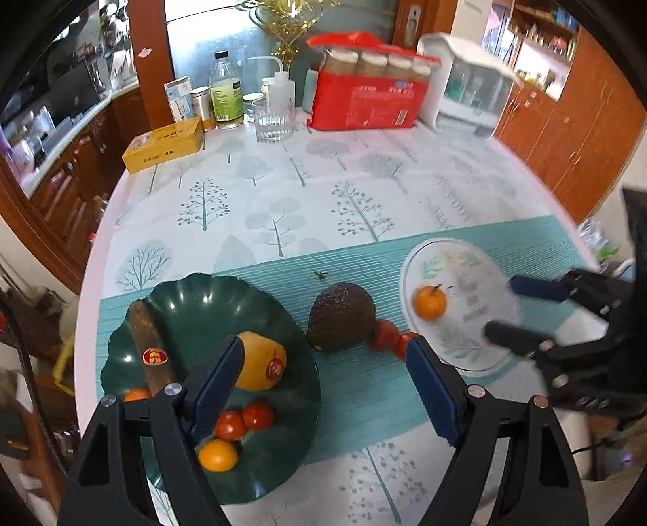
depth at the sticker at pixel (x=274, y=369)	19.2 centimeters
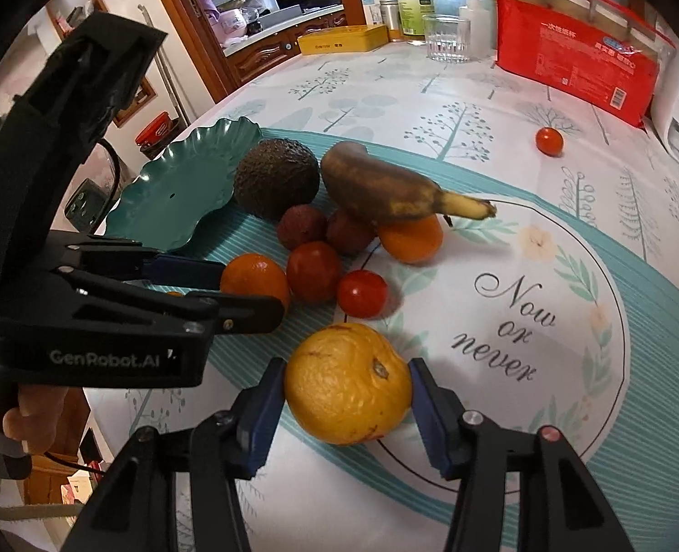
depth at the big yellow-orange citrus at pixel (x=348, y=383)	9.2 centimeters
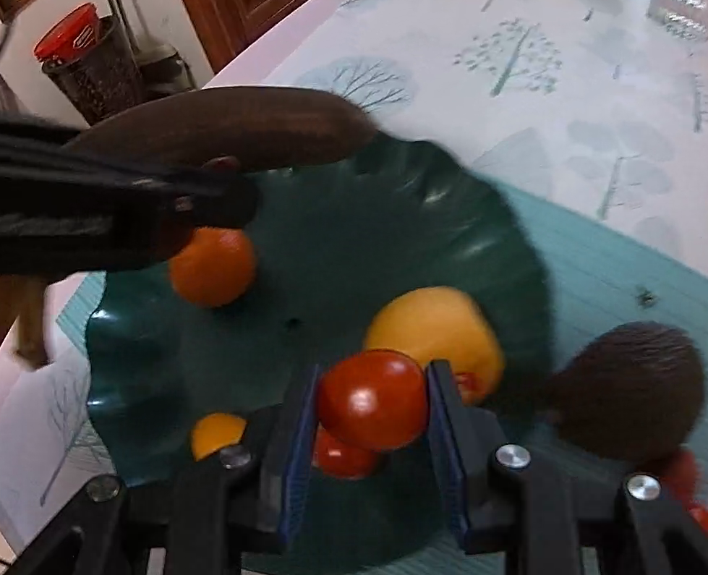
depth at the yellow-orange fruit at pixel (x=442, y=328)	16.3 centimeters
